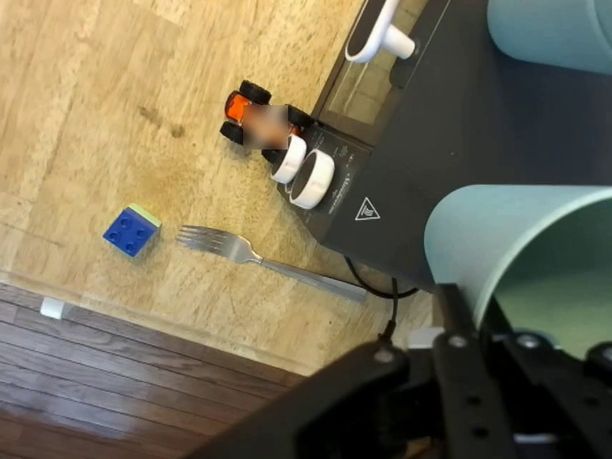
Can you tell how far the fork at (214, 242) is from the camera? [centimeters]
~52.1 cm.
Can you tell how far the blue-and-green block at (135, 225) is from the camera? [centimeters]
~46.7 cm.
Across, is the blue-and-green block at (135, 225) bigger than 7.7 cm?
No.
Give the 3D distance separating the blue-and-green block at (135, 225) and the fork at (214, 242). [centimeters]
~7.8 cm.
